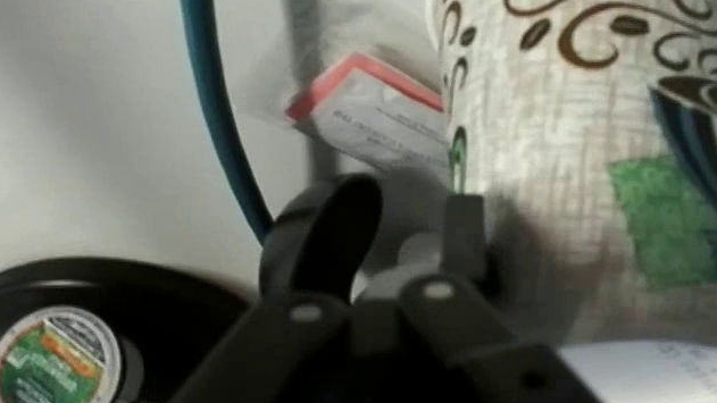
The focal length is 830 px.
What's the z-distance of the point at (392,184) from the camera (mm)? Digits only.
317
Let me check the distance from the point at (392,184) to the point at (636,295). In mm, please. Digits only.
178
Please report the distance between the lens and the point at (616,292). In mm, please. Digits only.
145
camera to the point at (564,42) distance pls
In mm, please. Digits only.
173
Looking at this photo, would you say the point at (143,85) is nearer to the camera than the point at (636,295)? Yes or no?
No
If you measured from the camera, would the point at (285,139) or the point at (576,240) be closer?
point at (576,240)
